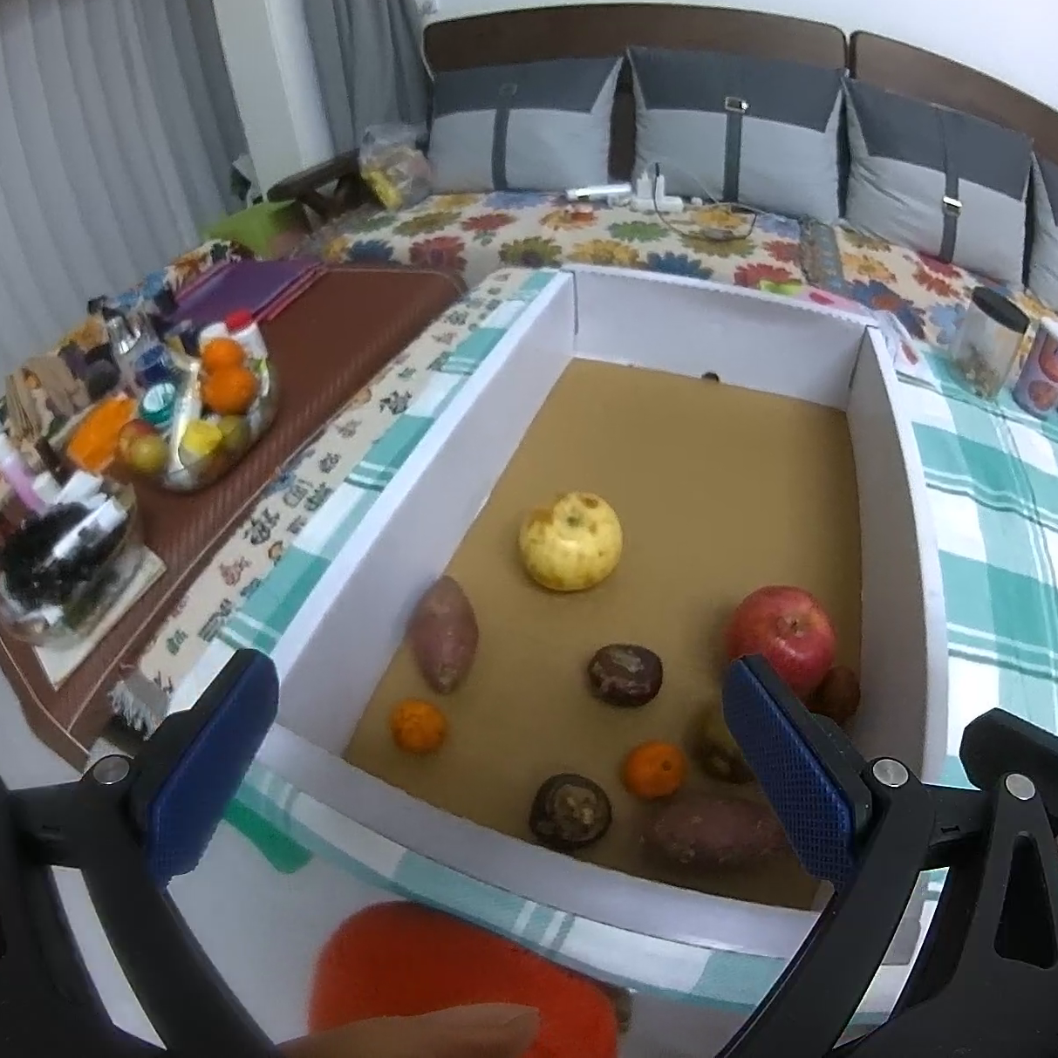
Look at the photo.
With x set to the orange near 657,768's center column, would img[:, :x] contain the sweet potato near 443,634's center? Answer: Yes.
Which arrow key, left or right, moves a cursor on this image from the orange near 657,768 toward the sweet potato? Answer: Left.
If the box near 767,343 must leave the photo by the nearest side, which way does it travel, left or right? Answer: Right.
